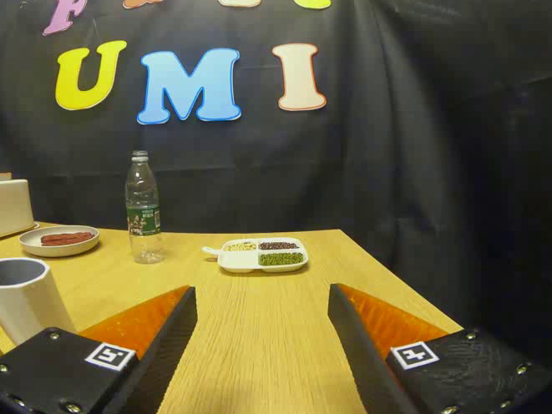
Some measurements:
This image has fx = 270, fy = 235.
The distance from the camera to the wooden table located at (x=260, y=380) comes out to 18.4 cm.
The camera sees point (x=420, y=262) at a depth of 77.4 cm.
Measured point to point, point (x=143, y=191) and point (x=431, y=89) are 86.4 cm apart.
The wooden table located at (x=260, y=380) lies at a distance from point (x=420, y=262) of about 75.6 cm.
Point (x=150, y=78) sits 74.6 cm from the camera.
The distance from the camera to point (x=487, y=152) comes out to 59.8 cm.
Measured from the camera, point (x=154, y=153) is 78.9 cm away.
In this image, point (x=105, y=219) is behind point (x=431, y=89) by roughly 11.2 cm.
